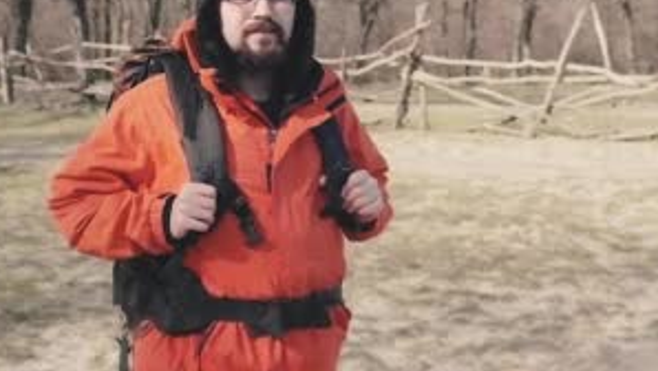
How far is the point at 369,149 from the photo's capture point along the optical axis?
238 centimetres

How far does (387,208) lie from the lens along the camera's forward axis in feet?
7.45

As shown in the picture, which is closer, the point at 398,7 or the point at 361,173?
the point at 361,173

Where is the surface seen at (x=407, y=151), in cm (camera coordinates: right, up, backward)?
(106, 46, -1426)

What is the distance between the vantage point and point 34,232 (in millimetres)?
8245

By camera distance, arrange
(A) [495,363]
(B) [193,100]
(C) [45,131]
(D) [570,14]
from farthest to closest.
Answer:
(D) [570,14] → (C) [45,131] → (A) [495,363] → (B) [193,100]

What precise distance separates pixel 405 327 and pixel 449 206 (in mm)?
4083

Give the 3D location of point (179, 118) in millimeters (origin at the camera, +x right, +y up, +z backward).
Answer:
(-293, 132, -2049)

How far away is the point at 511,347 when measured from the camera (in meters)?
5.38

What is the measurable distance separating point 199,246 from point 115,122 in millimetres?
303

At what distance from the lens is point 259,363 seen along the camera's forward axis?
2.06 metres

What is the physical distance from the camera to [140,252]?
208 centimetres

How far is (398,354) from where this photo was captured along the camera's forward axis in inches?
206

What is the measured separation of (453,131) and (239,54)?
47.4 ft

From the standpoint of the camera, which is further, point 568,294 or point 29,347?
point 568,294

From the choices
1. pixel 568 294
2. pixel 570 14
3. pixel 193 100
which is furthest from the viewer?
pixel 570 14

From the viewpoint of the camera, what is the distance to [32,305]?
6.01 m

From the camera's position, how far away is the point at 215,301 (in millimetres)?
2065

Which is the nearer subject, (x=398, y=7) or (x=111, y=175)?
(x=111, y=175)

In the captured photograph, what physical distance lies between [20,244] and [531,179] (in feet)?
19.2

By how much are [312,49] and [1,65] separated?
22.4 meters

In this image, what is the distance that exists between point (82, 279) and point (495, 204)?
14.5 ft

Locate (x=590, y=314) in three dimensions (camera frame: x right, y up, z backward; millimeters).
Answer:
(1482, -733, -6010)
